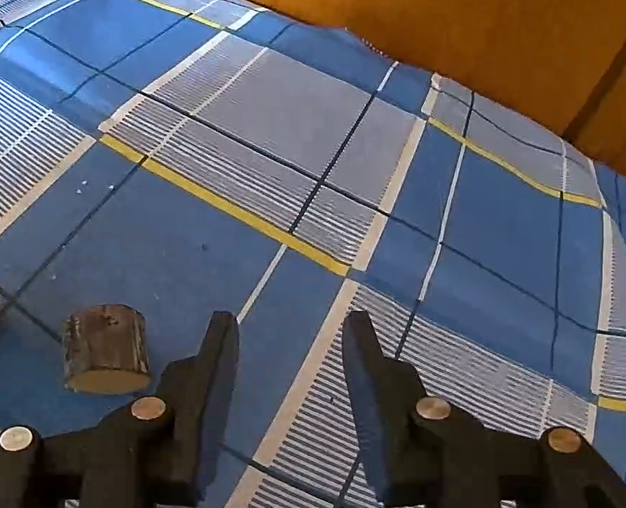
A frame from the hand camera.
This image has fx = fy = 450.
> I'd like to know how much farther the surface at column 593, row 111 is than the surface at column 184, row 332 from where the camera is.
5.9in
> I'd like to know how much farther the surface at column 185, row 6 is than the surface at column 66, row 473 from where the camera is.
10.7in
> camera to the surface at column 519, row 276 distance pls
10.3in
